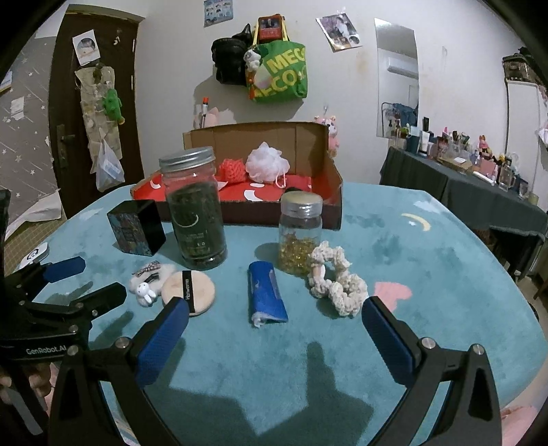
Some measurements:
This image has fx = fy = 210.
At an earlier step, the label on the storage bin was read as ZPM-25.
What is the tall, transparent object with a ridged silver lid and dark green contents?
It is a lidded glass jar.

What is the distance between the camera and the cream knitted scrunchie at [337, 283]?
About 17.8 cm

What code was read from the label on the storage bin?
ZPM-25

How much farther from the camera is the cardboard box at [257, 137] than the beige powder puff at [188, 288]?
About 29.0 cm

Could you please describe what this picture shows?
The picture shows black gripper parts in front of a pale blue table holding two jars, an open box and several small items, with a cluttered side table, a mirror and hanging bags behind.

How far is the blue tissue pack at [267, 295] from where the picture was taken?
About 17.5 cm

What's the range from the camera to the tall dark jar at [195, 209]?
About 19.1 cm

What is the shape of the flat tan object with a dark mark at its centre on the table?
Round, like a disc

